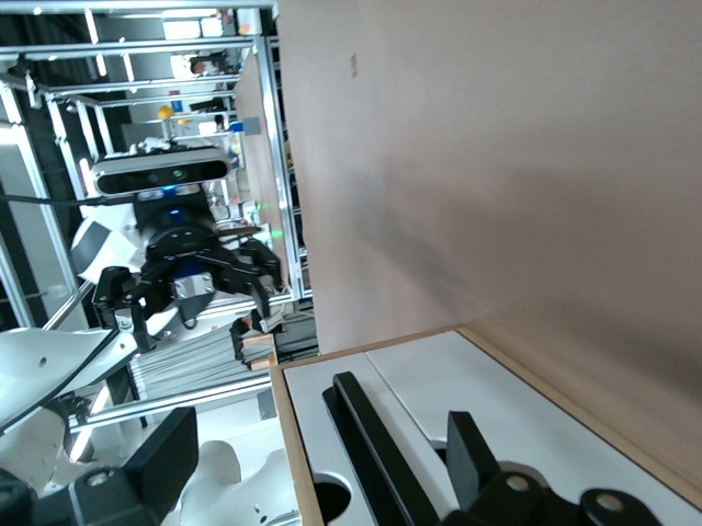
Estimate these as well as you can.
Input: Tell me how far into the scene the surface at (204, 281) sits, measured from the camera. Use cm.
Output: 40cm
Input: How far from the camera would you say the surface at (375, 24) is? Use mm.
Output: 521mm
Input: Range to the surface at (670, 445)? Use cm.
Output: 23cm
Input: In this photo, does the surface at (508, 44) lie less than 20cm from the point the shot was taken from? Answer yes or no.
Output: no
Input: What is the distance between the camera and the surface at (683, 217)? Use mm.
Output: 207mm
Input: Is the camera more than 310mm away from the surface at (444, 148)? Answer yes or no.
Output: yes
